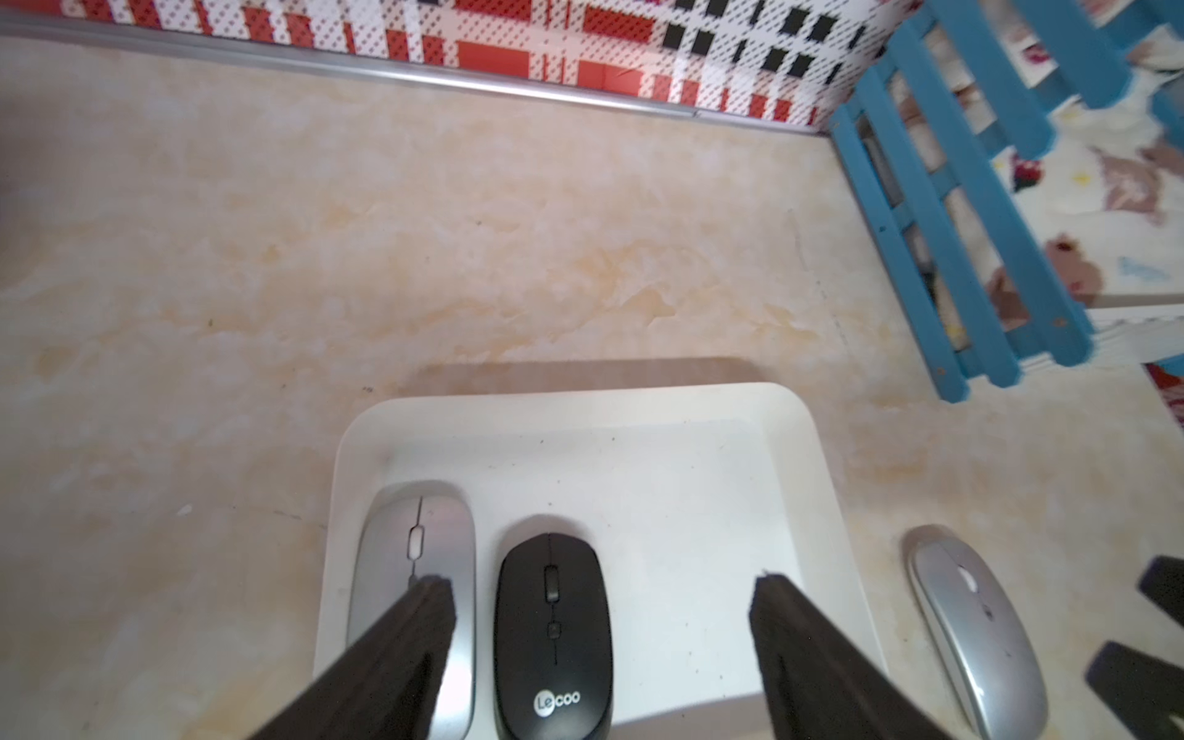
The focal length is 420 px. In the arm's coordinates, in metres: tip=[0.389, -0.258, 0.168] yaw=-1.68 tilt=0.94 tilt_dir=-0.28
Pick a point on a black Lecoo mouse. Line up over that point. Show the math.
Black Lecoo mouse: at (550, 640)
Spot straight below the gripper: (539, 590)
Offset right in the picture: about 0.006 m
Offset up in the picture: about -0.020 m
Picture right, in the arm's axes = (cos(yaw), sin(yaw)) = (cos(-1.68), sin(-1.68)) = (-0.109, -0.994)
Picture up, in the arm's axes = (-sin(yaw), cos(yaw)) = (0.994, -0.109)
Move = offset right * picture right + offset up * picture up = 0.006 * (-0.109, -0.994) + (-0.020) * (0.994, -0.109) = (-0.021, -0.004) m
Goal = tip + move = (0.389, -0.258) + (-0.021, -0.004) = (0.368, -0.262) m
Length of the move = sqrt((-0.021)^2 + (-0.004)^2) = 0.021 m
Lined up before moving (within 0.02 m)? 0.021 >= 0.02, so no
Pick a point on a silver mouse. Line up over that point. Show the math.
Silver mouse: at (417, 544)
Spot straight below the gripper: (539, 590)
Offset right in the picture: about -0.061 m
Offset up in the picture: about 0.019 m
Picture right, in the arm's axes = (cos(yaw), sin(yaw)) = (cos(-1.68), sin(-1.68)) = (-0.109, -0.994)
Picture up, in the arm's axes = (-sin(yaw), cos(yaw)) = (0.994, -0.109)
Move = offset right * picture right + offset up * picture up = -0.061 * (-0.109, -0.994) + 0.019 * (0.994, -0.109) = (0.026, 0.059) m
Goal = tip + move = (0.389, -0.258) + (0.026, 0.059) = (0.415, -0.199) m
Length of the move = sqrt(0.026^2 + 0.059^2) = 0.064 m
Lined up before moving (within 0.02 m)? 0.064 >= 0.02, so no
